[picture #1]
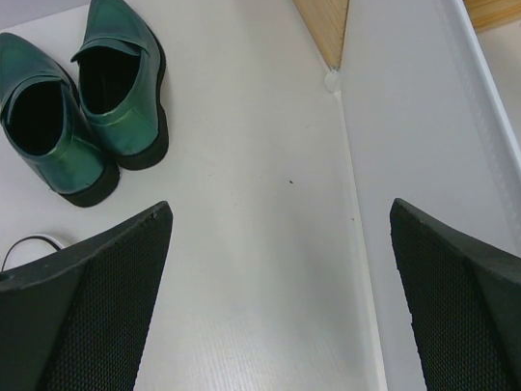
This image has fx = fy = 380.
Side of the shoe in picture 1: left.
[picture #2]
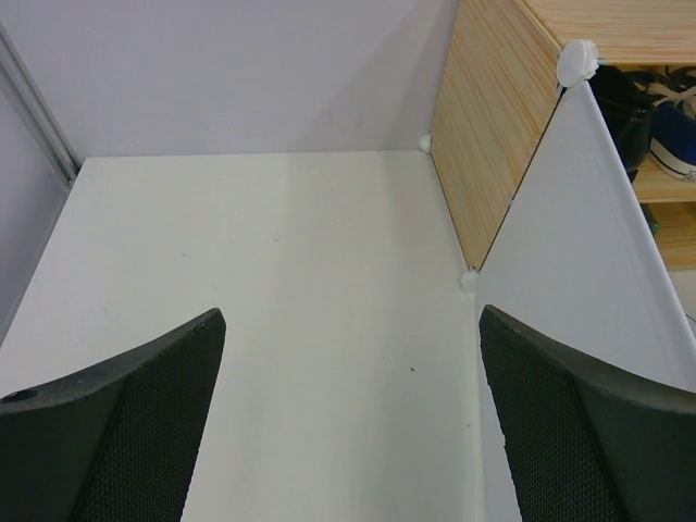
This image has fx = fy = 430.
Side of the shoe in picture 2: right.
